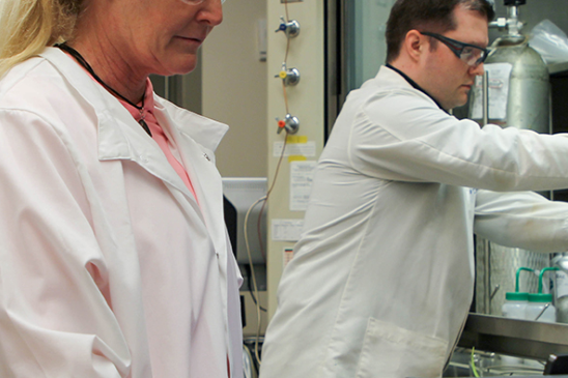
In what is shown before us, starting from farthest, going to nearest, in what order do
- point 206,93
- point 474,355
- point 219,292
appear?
1. point 206,93
2. point 474,355
3. point 219,292

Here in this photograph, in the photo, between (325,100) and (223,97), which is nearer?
(325,100)

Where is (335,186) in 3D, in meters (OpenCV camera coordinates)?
(0.12, 0.00, 2.13)

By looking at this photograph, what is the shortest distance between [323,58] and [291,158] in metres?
0.33

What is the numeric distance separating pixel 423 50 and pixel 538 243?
532 millimetres

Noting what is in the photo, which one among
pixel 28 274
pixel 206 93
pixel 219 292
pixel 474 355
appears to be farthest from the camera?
pixel 206 93

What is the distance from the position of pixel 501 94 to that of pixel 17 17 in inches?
65.4

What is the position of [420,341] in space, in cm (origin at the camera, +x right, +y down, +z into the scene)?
(30, 34, 199)

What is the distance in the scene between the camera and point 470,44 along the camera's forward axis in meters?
2.06

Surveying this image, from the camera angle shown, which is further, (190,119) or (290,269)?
(290,269)

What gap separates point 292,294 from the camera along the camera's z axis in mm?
2132

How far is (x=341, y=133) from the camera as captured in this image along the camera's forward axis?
2176 mm

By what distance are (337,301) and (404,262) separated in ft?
0.58

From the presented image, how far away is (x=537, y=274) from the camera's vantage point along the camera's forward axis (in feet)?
8.11

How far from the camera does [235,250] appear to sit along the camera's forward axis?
305cm

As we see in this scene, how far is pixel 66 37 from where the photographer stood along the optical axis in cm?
110

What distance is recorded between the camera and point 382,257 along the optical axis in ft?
6.65

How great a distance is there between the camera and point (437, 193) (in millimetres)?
2056

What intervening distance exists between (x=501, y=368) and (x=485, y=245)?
34 centimetres

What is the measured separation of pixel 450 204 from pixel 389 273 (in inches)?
8.4

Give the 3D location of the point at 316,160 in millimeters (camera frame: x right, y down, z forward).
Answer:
(103, -91, 2855)

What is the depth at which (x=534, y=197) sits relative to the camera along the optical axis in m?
2.22

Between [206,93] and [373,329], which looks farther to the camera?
[206,93]
